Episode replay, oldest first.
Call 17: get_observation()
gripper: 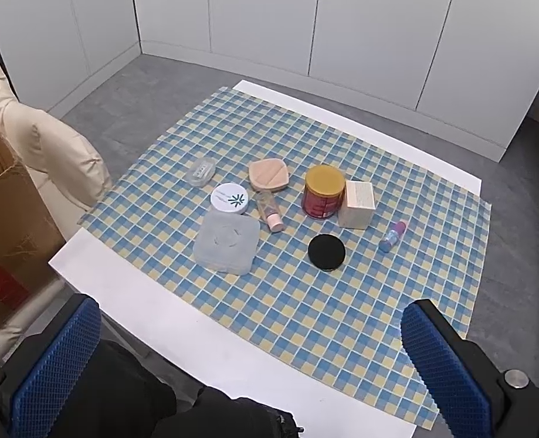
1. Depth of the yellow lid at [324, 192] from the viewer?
Close to 49.1 centimetres.
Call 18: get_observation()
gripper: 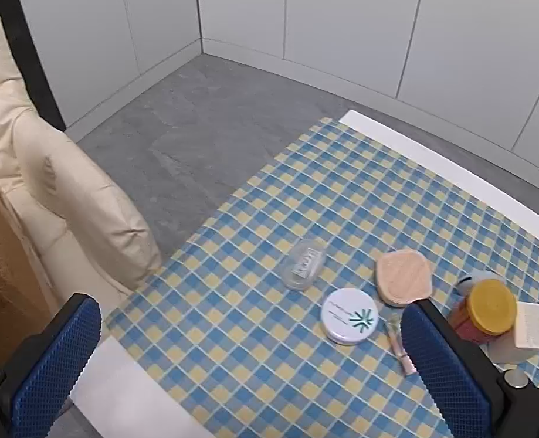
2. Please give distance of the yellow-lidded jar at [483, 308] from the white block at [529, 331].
Looks like 6.6 centimetres.
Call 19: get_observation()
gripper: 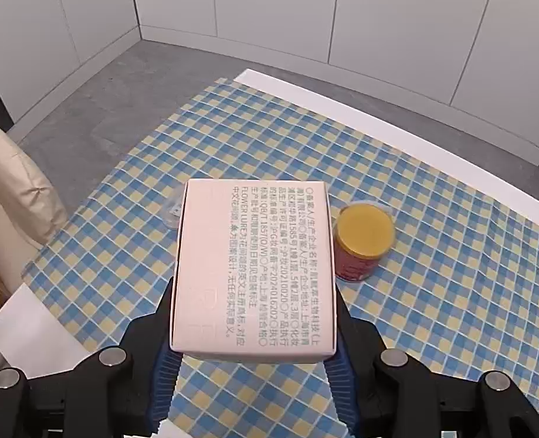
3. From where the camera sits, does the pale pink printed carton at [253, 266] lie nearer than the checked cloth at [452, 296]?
yes
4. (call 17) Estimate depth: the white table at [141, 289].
45.2 centimetres from the camera.
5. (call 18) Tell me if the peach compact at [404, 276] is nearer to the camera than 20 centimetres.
no
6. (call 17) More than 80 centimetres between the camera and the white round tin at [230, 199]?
no
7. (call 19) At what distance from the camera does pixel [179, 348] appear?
Close to 8.5 centimetres.
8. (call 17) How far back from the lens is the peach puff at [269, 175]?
The depth is 56.1 centimetres.
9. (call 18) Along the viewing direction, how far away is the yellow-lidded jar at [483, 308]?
It's roughly 28.3 centimetres from the lens.
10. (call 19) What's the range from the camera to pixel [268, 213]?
The camera is 10.2 centimetres from pixel [268, 213].
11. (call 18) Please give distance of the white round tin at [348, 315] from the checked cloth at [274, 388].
My estimate is 9.7 centimetres.
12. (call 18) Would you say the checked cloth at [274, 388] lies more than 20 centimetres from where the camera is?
yes
